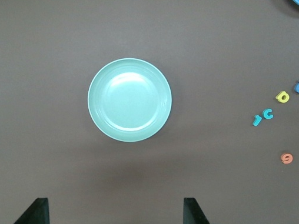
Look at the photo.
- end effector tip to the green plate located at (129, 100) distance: 40.6 centimeters
